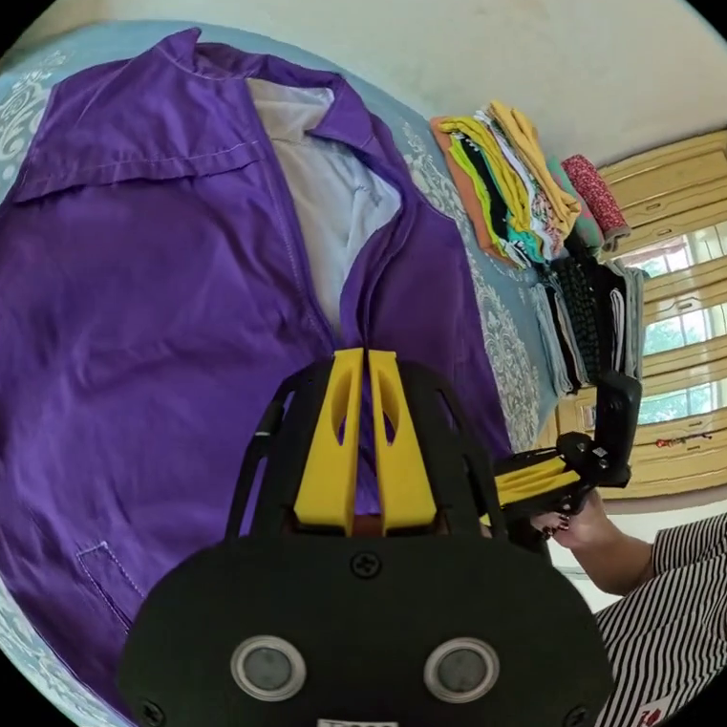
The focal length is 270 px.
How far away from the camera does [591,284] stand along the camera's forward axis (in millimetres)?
778

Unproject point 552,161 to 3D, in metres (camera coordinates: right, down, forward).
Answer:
(0.830, -0.885, 0.794)

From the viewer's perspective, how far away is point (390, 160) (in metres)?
0.369

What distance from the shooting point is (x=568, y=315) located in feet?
2.801

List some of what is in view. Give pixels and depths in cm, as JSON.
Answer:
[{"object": "purple vest", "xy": [152, 316], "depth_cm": 16.6}]

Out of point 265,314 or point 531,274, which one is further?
point 531,274

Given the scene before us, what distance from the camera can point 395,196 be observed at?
0.385 m

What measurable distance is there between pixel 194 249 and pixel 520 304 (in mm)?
911

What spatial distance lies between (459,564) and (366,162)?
494 millimetres

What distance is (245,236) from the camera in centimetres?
21.8

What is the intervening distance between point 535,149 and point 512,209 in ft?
0.638

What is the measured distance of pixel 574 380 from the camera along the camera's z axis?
83.0 cm

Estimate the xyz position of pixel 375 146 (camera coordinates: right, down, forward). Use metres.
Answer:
(0.020, -0.351, 0.351)

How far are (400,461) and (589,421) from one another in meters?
2.015

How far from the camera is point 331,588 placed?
0.042m

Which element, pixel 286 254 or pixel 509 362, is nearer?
pixel 286 254

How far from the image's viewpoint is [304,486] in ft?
0.224

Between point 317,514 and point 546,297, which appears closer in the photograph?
point 317,514
